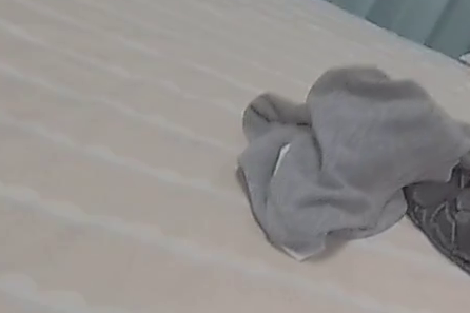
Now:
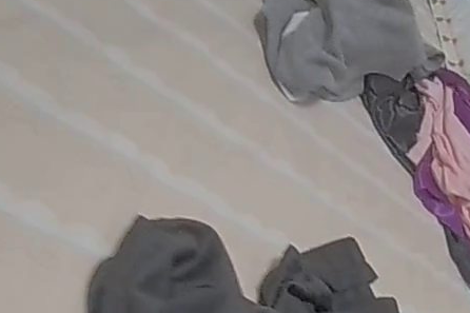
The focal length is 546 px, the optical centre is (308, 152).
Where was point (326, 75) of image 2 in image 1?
[331, 214]
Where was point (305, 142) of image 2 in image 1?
[335, 309]
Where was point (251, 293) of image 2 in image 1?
out of view
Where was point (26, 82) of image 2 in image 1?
out of view
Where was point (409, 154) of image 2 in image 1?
out of view
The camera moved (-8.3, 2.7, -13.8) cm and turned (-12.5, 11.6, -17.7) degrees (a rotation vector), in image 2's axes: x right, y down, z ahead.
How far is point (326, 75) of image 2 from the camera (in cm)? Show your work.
Match in image 1: (331, 214)
Lens distortion: small
Corrected for the turn = (331, 214) rotated by (12.5, -11.6, 17.7) degrees = (219, 83)
Disparity in x = 219 - 326 = -107 px
Pixels from centre = 219 - 308 = -89 px
Depth = (focal length * move right - pixels from centre * move ahead) / disparity = (546 * (-8.3) - (-89) * (-13.8)) / (-107) = (-4531.8 - 1228.2) / (-107) = -5760 / (-107) = 53.8 cm
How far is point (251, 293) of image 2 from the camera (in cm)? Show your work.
Match in image 1: out of view, so can't triangulate
Estimated depth ~ 36.4 cm
